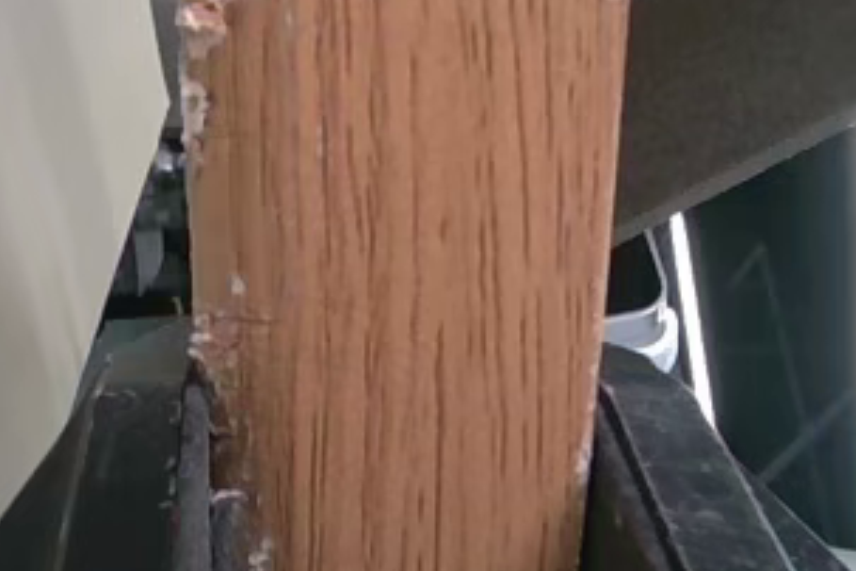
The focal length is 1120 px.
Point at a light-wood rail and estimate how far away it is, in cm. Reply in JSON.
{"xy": [413, 269], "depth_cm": 7.1}
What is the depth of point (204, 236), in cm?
7.5
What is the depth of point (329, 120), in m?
0.070
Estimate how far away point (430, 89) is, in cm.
6.9
